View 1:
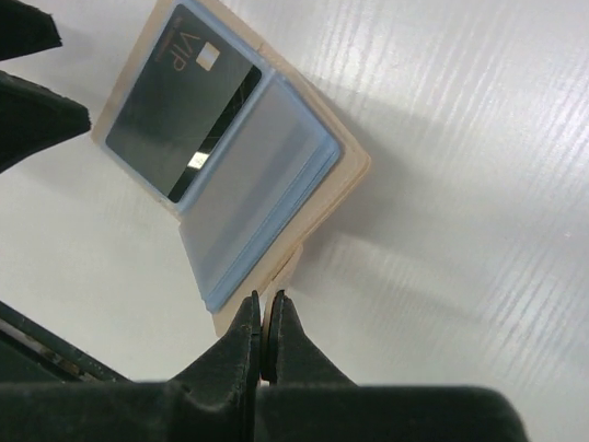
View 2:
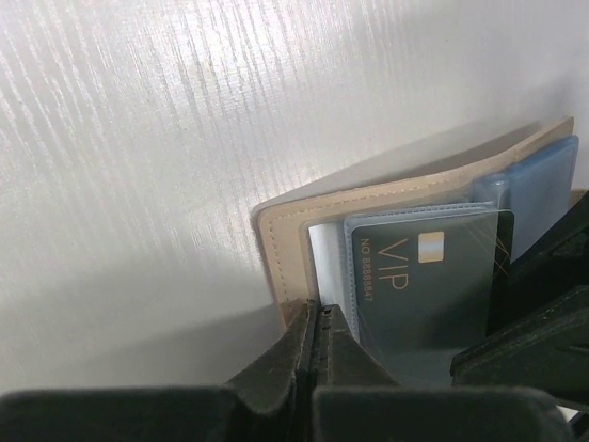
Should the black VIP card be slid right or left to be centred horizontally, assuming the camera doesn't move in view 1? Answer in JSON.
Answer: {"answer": "right"}
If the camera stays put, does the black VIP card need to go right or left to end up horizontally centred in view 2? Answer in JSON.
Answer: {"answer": "left"}
